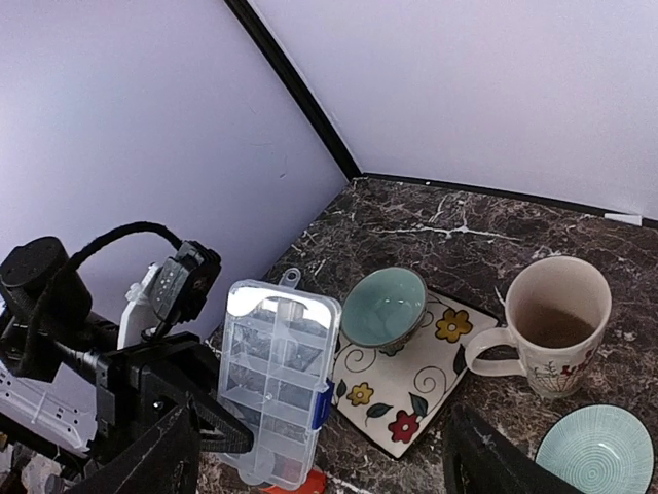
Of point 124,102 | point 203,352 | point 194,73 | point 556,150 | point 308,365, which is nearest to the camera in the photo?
point 308,365

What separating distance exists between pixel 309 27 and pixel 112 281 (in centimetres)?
62.1

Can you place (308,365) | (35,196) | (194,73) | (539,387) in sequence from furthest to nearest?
(194,73), (35,196), (539,387), (308,365)

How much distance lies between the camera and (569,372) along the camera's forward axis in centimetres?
23.4

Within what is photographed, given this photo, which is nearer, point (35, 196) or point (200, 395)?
point (200, 395)

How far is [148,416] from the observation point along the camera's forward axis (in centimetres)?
19.2

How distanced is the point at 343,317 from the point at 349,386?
0.308ft

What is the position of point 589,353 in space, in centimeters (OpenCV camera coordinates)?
(21.5, 8.4, 21.5)

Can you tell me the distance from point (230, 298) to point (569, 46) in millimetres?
446

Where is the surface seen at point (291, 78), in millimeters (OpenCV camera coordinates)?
(-62, -375, 721)

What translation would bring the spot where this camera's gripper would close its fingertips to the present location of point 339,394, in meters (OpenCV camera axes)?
(0.027, 0.141, 0.343)

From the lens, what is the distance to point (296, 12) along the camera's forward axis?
0.57 m

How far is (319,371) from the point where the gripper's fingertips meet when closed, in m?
0.09

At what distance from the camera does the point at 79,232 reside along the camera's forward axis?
0.56 meters

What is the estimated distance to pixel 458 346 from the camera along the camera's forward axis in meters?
0.40

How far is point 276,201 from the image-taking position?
78.9 centimetres

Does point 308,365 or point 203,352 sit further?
point 203,352

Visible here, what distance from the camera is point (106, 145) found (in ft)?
1.83

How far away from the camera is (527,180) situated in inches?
19.70

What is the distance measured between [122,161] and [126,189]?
56mm

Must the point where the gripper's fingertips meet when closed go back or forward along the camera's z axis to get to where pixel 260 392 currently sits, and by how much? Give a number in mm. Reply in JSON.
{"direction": "forward", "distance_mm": 98}

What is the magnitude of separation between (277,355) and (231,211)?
58.5 centimetres

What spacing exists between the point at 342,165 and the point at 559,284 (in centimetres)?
65.5

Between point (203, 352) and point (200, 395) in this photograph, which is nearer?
point (200, 395)

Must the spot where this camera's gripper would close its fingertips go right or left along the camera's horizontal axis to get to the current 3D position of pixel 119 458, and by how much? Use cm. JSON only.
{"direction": "left", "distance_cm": 4.6}

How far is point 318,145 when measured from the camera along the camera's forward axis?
2.716 feet

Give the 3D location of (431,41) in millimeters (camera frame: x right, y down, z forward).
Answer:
(164, -301, 439)
